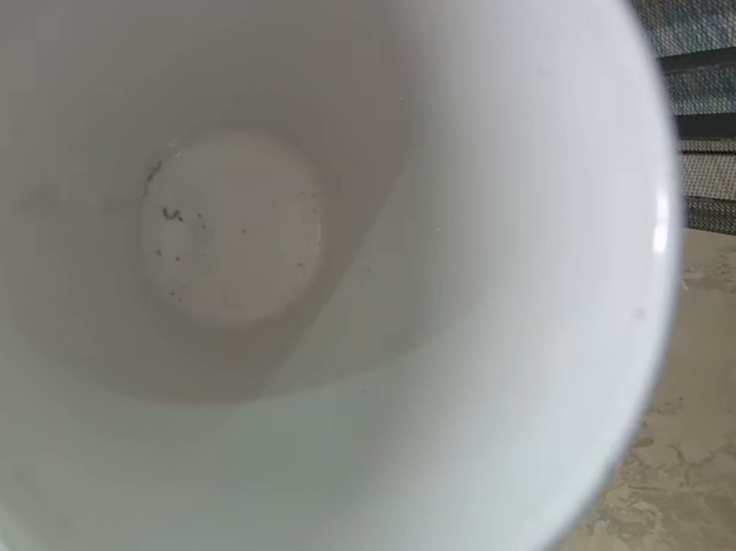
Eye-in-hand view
Of the spot at (734, 78) and the spot at (524, 521), is the latter farther from the camera? Return a boolean.
Answer: False
Is the gap between the camera and the spot at (671, 532) smaller than 100 cm? Return a boolean.
Answer: True
am i right that the spot at (521, 503) is further from camera than the spot at (688, 39)
Return a boolean.
Answer: False
Ranking the spot at (662, 543) and the spot at (691, 83) by distance from the camera, which comes out farther?
Answer: The spot at (691, 83)
Distance of the spot at (671, 532) relative to the spot at (521, 503)?
Answer: 49.8 cm
